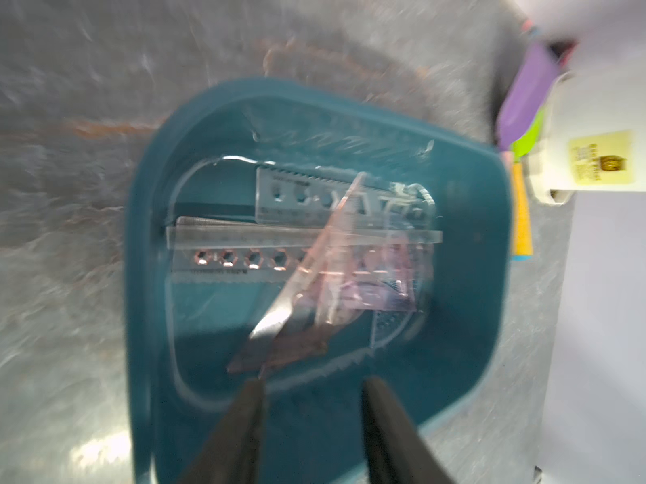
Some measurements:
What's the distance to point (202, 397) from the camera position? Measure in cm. 14.7 cm or so.
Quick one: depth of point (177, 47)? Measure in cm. 12.5 cm from the camera.
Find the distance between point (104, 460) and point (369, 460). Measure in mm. approx 131 mm
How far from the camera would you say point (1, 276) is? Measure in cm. It's roughly 9.9 cm from the lens.
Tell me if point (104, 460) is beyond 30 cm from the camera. Nope
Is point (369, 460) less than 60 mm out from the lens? Nope
